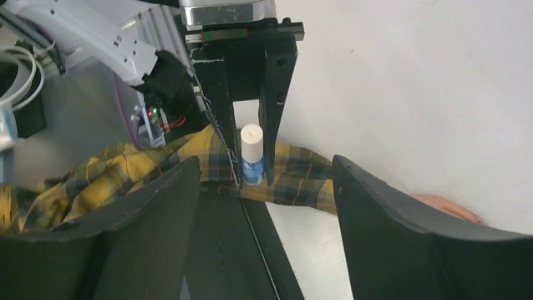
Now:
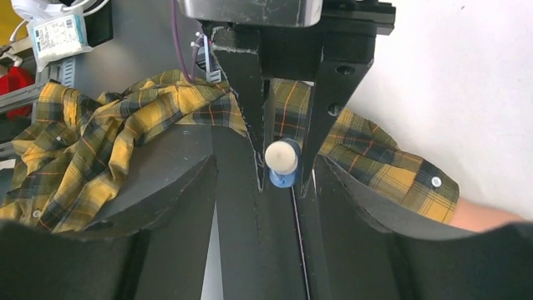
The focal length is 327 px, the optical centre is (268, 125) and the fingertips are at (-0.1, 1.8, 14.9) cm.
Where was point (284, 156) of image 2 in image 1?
[254, 134]
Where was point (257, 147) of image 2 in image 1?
[230, 145]
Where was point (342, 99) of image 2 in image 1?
[284, 89]
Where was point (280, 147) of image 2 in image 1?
[250, 128]
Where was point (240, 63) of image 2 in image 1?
[211, 72]
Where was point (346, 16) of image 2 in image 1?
[273, 31]
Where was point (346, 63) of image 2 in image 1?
[281, 55]
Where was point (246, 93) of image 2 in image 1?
[216, 98]
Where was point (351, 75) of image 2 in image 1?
[286, 67]
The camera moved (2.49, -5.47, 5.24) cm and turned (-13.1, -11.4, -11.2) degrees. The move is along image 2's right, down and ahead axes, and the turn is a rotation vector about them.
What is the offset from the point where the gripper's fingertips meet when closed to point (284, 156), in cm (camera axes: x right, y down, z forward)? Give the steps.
Same point in image 1: (254, 134)
Lens distortion: small
Corrected for the turn = (254, 134) rotated by (13.1, 11.4, 11.2) degrees = (326, 62)
Disparity in y = 62 - 156 = -94 px
Pixels from centre = 62 - 125 = -63 px
Depth = (focal length · move down - pixels from centre · move ahead) / disparity = (327 · (-5.47) - (-63) · 5.24) / (-94) = (-1788.69 - (-330.12)) / (-94) = -1458.57 / (-94) = 15.5 cm
Right of the camera = (x - centre x) · depth / focal length = (284 - 268) · 15.5 / 327 = 0.8 cm
Down from the camera = (y - centre y) · depth / focal length = (156 - 125) · 15.5 / 327 = 1.5 cm
Offset = (right, down, depth) - fingertips = (0.8, 1.5, 15.5) - (-0.1, 1.8, 14.9) = (0.9, -0.3, 0.6) cm
Between the fingers? maybe
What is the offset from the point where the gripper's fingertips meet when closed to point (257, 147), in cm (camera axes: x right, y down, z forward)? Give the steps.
Same point in image 1: (230, 145)
Lens distortion: small
Corrected for the turn = (230, 145) rotated by (13.1, 11.4, 11.2) degrees = (299, 69)
Disparity in y = 69 - 147 = -78 px
Pixels from centre = 69 - 125 = -56 px
Depth = (focal length · move down - pixels from centre · move ahead) / disparity = (327 · (-5.47) - (-56) · 5.24) / (-78) = (-1788.69 - (-293.44)) / (-78) = -1495.25 / (-78) = 19.2 cm
Right of the camera = (x - centre x) · depth / focal length = (257 - 268) · 19.2 / 327 = -0.6 cm
Down from the camera = (y - centre y) · depth / focal length = (147 - 125) · 19.2 / 327 = 1.3 cm
Offset = (right, down, depth) - fingertips = (-0.6, 1.3, 19.2) - (-0.1, 1.8, 14.9) = (-0.5, -0.5, 4.3) cm
Between the fingers? no
